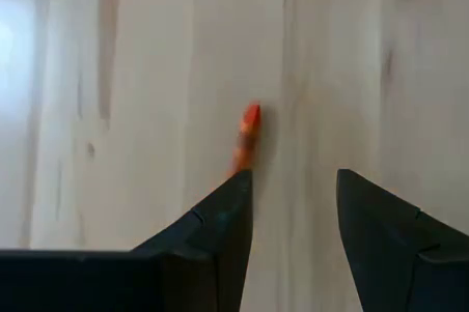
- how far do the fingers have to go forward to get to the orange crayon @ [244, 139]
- 4.6cm
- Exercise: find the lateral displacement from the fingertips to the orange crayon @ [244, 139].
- left: 2.1cm
